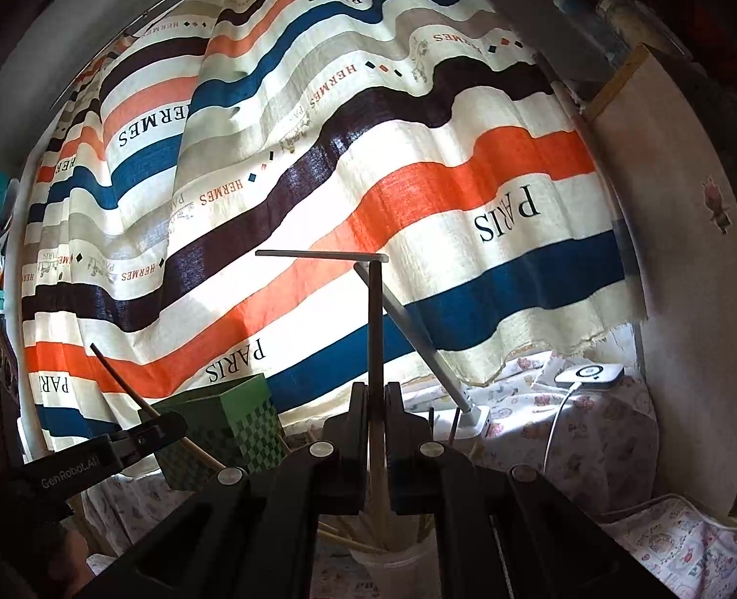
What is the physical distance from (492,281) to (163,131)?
0.618 meters

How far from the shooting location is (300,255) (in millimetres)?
407

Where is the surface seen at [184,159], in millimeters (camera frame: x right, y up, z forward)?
(-292, 225, 370)

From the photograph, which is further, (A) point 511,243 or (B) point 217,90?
(B) point 217,90

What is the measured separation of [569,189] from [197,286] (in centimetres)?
52.9

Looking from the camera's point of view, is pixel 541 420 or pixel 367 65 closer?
pixel 541 420

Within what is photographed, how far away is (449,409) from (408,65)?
53.2 cm

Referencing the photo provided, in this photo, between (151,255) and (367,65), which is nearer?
(367,65)

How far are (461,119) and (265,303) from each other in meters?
0.406

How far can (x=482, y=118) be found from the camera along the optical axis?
0.923ft

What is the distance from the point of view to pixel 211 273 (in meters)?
0.414

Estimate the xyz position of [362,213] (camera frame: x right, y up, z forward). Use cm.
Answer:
(-0.8, 11.1, 37.3)

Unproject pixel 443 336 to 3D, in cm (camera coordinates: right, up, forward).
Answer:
(8.3, -4.1, 32.0)

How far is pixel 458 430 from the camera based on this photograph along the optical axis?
11.91 inches

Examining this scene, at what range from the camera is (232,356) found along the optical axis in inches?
18.86

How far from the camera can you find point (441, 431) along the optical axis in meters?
0.315

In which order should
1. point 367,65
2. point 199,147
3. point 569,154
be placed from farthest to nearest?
point 199,147 > point 367,65 > point 569,154

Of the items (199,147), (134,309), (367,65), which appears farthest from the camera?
(134,309)

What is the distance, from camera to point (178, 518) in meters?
0.043

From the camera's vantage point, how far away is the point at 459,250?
0.304m

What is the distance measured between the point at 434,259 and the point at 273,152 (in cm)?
33.1

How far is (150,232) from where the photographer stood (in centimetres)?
42.6

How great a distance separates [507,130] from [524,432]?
346 mm
